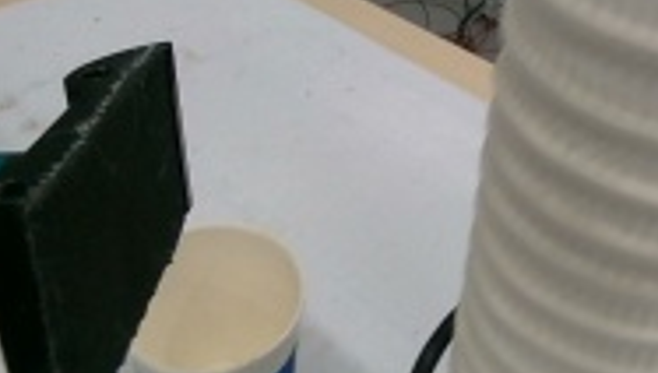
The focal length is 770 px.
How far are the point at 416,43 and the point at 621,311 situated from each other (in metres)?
0.52

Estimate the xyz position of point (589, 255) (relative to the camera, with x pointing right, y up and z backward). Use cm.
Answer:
(5.5, -1.4, -15.9)

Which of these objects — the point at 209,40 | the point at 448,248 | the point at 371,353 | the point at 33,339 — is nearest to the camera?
the point at 33,339

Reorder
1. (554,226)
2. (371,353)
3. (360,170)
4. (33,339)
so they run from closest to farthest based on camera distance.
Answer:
(33,339) < (554,226) < (371,353) < (360,170)

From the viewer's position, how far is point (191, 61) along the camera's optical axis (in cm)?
62.5

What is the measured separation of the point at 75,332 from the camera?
80 millimetres

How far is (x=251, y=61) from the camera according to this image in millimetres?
625

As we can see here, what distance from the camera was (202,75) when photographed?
60.7cm

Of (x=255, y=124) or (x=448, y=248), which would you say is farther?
(x=255, y=124)

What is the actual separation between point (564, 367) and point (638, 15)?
0.09m

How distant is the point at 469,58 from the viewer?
0.66 meters

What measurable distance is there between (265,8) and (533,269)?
55.8 centimetres

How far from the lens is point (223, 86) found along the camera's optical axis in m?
0.59

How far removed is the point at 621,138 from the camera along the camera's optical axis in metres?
0.14

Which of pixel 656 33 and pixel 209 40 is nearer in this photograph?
pixel 656 33

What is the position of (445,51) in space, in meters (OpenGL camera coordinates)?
(0.102, 0.118, -0.653)

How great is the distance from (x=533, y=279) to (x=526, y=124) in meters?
0.04

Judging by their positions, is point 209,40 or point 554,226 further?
point 209,40

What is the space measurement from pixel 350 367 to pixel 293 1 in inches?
15.85

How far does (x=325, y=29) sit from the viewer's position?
66.2cm

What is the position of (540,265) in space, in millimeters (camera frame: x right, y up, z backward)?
(48, -18, -170)

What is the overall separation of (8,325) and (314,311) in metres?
0.36

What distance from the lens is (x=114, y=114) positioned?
0.288 feet
